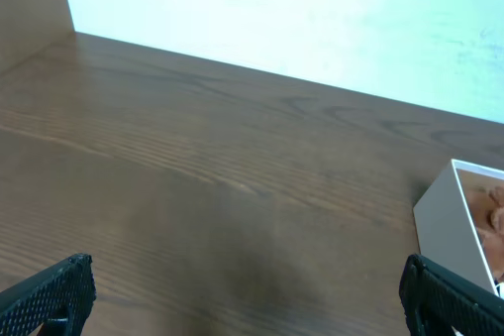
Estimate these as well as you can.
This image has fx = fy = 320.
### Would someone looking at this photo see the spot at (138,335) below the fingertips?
Yes.

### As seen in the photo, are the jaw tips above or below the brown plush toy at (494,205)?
Below.

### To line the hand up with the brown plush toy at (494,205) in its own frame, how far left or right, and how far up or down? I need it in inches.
Right by 11.0 in, down by 5.2 in.

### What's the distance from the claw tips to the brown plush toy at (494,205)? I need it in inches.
About 15.1 in.

